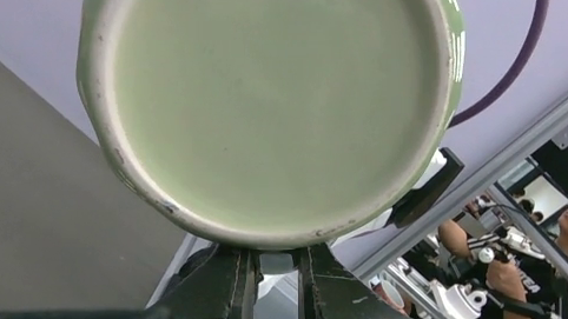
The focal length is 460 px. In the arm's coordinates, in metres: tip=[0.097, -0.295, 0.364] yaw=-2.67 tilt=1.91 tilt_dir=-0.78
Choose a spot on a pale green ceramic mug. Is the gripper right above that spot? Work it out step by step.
Pale green ceramic mug: at (272, 54)
Spot straight below the gripper: below the image
Error right in the image ≈ -0.041 m
Error up in the image ≈ -0.034 m (measured in the arm's xy plane; from this camera angle, the point appears above the landing spot)
Image right, in the arm's axes = (cos(yaw), sin(yaw)) = (cos(-2.67), sin(-2.67)) = (-0.891, -0.454)
Image up, in the arm's axes = (-sin(yaw), cos(yaw)) = (0.454, -0.891)
Move = error right × image right + error up × image up = -0.041 × (-0.891, -0.454) + (-0.034) × (0.454, -0.891) = (0.021, 0.049) m
New position = tip + move = (0.097, -0.295) + (0.021, 0.049) = (0.118, -0.246) m
Distance to move = √(0.021² + 0.049²) = 0.053 m
Lined up (within 0.02 m)? 0.053 ≥ 0.02, so no
